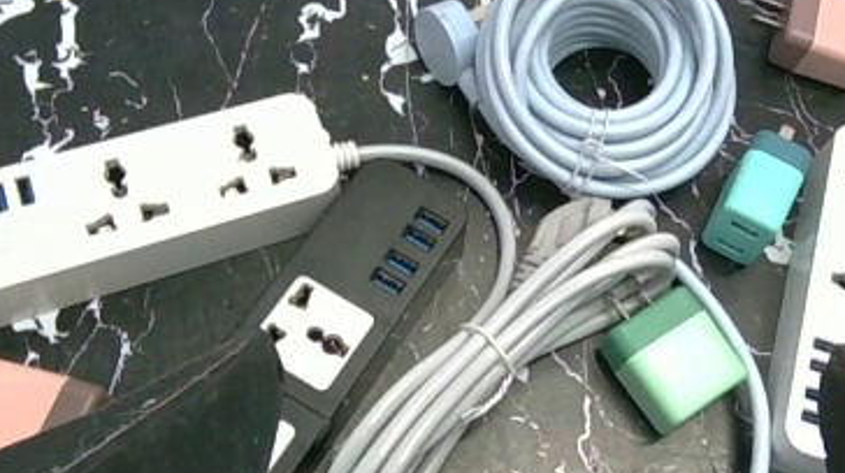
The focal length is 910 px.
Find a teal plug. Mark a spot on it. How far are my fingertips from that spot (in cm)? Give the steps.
Where the fingertips would meet: pixel (545, 365), depth ≈ 14.9 cm
Teal plug: pixel (762, 191), depth ≈ 38.1 cm
Forward = object depth − fingertip depth = 38.1 − 14.9 = 23.2 cm
Right of the fingertips ≈ 8.8 cm
Down from the fingertips ≈ -4.3 cm
Straight-line distance = √(forward² + right² + down²) = √(23.2² + 8.8² + (-4.3)²) = 25.2 cm
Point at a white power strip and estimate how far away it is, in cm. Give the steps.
Position in the image: (3, 244)
Edges: (96, 144), (133, 283)
Size in the image = √((133 − 96)² + (283 − 144)²) = 144 px
Actual size ≈ 5.5 cm
Depth = focal length × actual size / size in the image = 910 × 5.5 / 144 = 34.8 cm
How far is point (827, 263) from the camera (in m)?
0.38
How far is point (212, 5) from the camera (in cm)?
42.0
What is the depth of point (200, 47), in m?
0.41
